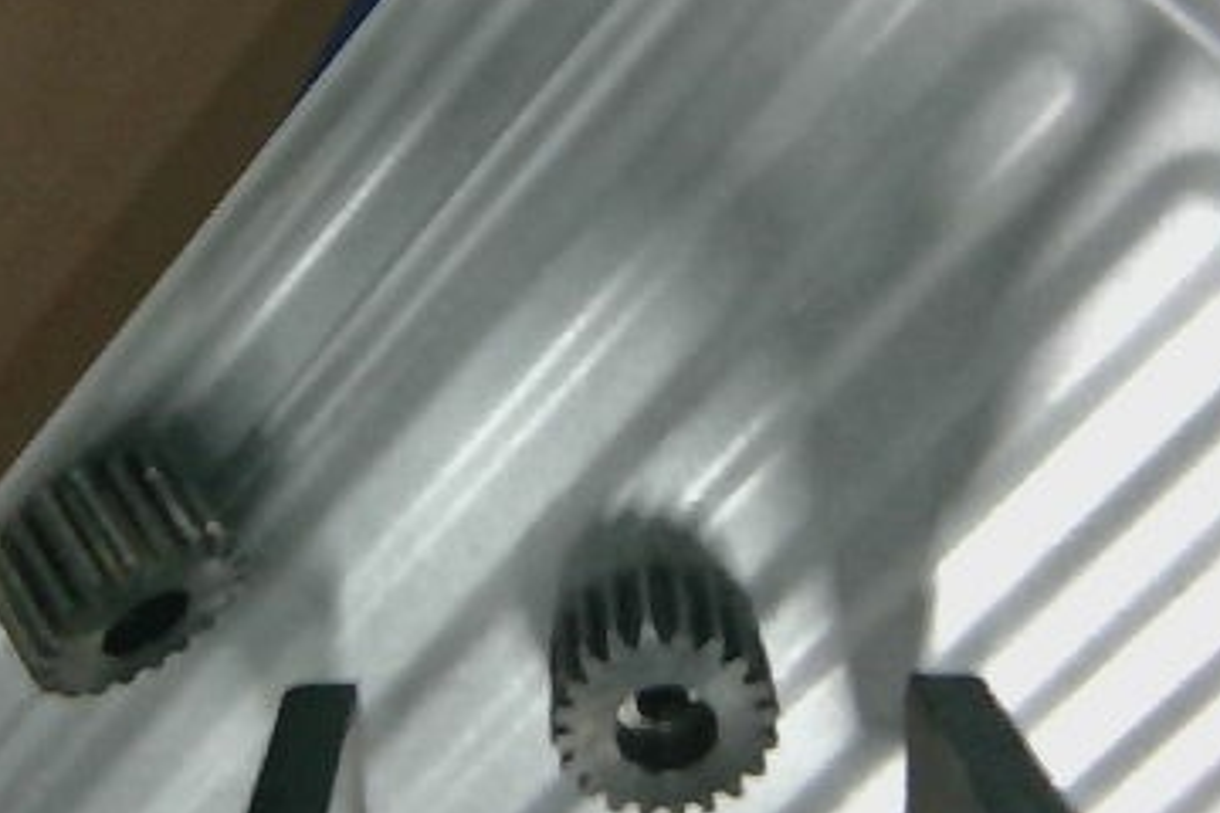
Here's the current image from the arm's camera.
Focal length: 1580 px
How wide does the small black gear at (113, 567) measure? Give it in cm.
Answer: 2.0 centimeters
How far does the camera sit from the whitish metal tray?
A) 25.5 centimeters
B) 14.3 centimeters
C) 45.5 centimeters
D) 80.9 centimeters
Answer: B
How far into the scene is the small black gear at (113, 567), counting from the camera?
A) 4.5 centimeters
B) 14.2 centimeters
C) 25.2 centimeters
D) 8.0 centimeters
Answer: B
